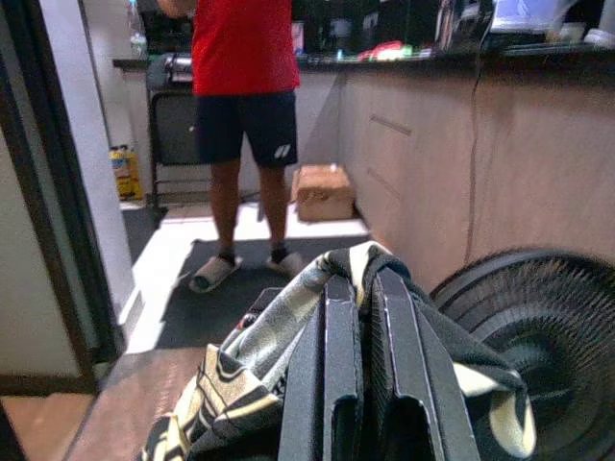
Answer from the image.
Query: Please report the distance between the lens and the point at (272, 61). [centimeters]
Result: 120.5
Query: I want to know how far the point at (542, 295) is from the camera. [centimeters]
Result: 41.7
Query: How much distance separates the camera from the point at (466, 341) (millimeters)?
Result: 89
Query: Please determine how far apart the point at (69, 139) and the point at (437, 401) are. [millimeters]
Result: 1020
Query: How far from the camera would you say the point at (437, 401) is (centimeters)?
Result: 6.2
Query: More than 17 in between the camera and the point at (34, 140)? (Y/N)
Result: Y.
